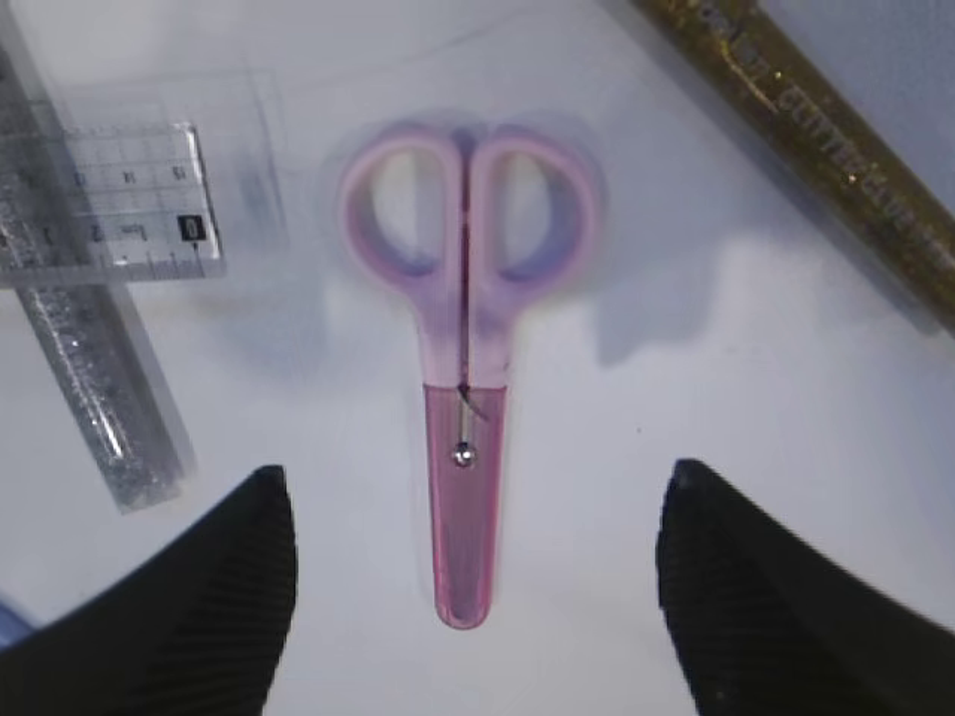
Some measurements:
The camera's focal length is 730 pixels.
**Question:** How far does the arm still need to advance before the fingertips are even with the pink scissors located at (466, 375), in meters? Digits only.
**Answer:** 0.042

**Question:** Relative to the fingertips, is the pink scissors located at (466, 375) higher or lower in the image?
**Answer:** higher

